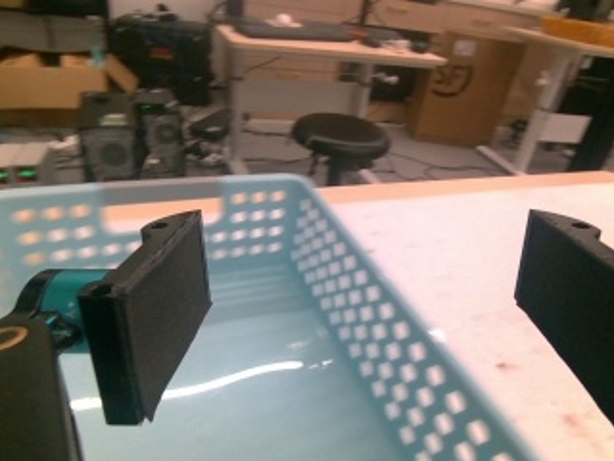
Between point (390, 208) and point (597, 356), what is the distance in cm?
41.2

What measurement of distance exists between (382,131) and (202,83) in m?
1.698

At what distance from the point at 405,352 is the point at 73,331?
0.174 m

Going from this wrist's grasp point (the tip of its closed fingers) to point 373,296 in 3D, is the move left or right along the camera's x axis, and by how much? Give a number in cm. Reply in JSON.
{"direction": "right", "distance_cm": 2.4}

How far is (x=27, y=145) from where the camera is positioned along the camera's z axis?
1.633 meters

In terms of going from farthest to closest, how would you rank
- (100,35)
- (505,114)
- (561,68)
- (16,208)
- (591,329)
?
(505,114) > (100,35) > (561,68) > (16,208) > (591,329)

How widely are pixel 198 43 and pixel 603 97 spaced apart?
2.141m

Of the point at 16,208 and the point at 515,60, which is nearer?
the point at 16,208

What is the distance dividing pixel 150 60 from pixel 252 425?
2681mm

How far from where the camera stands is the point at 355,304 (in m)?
0.259

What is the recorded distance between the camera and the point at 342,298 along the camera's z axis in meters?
0.277

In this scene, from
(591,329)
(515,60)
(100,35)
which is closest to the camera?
(591,329)

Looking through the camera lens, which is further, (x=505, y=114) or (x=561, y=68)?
(x=505, y=114)

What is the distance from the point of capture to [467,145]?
266.2 cm

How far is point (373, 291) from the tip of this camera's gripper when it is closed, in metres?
0.133

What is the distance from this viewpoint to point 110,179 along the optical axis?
1.411m

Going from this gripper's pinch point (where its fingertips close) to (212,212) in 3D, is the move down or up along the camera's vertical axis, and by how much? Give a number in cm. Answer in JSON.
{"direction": "up", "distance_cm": 2.6}

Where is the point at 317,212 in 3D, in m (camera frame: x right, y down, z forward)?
(0.008, -0.013, 0.303)

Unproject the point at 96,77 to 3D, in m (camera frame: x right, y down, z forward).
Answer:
(-1.020, -0.743, 2.066)

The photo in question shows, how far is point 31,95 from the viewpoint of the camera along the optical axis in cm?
200.6

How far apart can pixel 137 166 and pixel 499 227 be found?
4.168ft

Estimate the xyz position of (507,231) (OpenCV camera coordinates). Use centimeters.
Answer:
(23.2, 0.1, 46.9)

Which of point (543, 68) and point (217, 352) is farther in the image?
point (543, 68)

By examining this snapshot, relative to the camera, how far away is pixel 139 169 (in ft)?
4.805

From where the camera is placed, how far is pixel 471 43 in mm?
2334

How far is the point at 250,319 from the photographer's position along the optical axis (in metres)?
0.308

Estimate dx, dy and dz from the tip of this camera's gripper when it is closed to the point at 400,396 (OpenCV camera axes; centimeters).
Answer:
(3.5, 8.2, 10.8)
